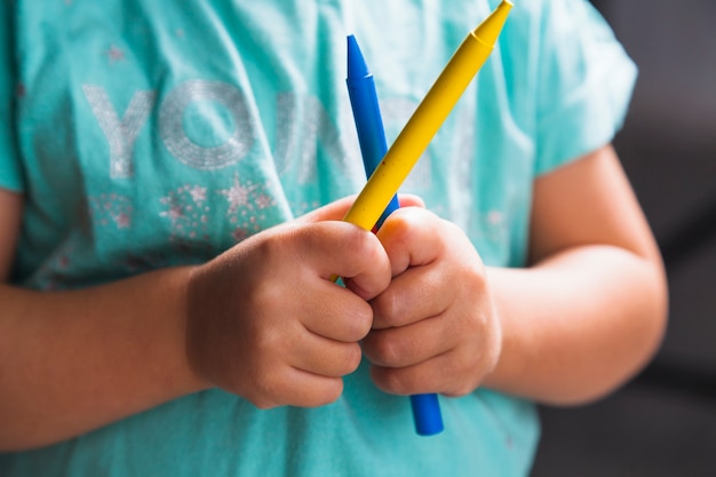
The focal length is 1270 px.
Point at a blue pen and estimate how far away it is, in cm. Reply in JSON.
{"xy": [370, 161], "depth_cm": 39.0}
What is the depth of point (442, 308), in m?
0.408
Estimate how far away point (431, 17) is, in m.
0.489
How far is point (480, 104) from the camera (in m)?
0.496
